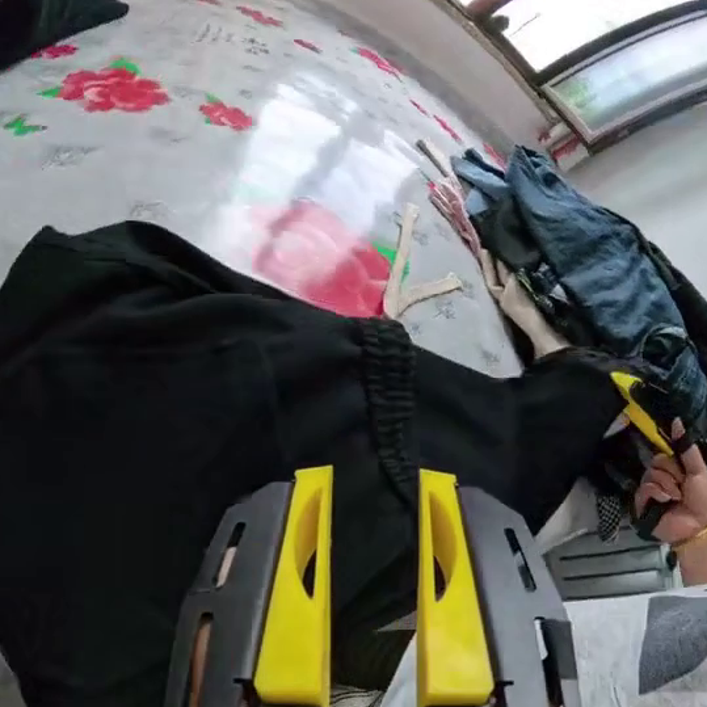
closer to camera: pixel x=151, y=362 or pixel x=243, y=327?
Pixel x=151, y=362.
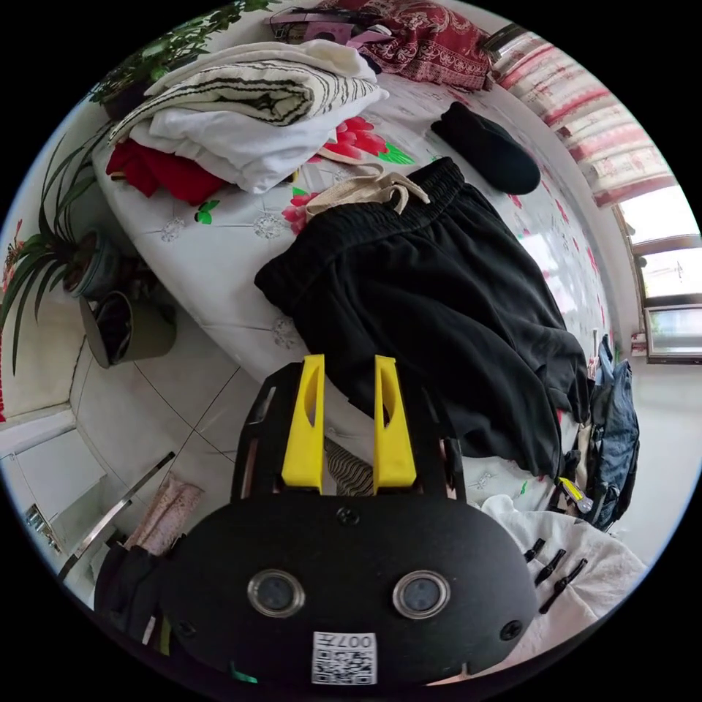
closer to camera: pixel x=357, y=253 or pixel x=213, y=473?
Pixel x=357, y=253.
